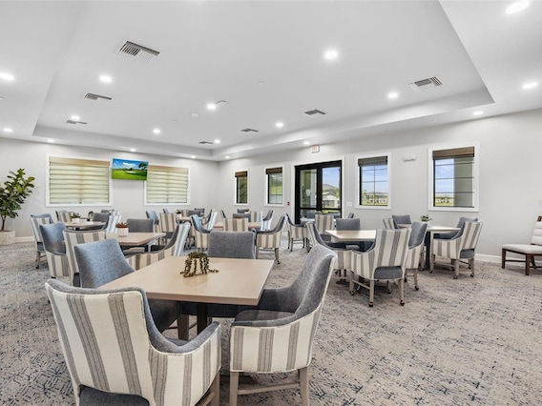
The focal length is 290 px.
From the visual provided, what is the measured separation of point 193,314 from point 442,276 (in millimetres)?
4192

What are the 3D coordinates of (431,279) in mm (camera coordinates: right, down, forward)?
(2495, 1193, 4562)

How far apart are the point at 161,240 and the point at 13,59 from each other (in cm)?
448

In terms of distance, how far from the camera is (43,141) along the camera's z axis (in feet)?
26.9

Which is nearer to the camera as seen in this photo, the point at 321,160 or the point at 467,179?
the point at 467,179

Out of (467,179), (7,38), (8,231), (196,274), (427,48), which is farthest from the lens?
(8,231)

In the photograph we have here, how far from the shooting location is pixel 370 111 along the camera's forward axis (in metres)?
6.39

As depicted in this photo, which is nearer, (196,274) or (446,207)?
(196,274)

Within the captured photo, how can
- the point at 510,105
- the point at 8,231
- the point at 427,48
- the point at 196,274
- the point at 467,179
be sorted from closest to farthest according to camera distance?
1. the point at 196,274
2. the point at 427,48
3. the point at 510,105
4. the point at 467,179
5. the point at 8,231

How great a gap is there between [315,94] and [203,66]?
2.13 meters

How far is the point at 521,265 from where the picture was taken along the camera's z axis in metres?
5.40

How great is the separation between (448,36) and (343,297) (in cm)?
335

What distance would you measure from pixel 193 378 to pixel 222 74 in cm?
426

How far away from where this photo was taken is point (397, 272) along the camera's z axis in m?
3.40

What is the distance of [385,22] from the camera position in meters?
3.16

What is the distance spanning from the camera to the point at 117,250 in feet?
7.35

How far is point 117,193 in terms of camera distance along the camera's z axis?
9587mm

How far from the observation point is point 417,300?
3627 mm

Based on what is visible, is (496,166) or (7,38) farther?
(496,166)

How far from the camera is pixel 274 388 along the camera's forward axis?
160 centimetres

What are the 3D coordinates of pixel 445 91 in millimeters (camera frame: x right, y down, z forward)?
(3089, -1975, 5219)

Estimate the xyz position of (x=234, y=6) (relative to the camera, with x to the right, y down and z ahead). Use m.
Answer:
(-0.36, -1.94, 2.87)

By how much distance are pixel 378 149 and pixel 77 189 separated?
880cm
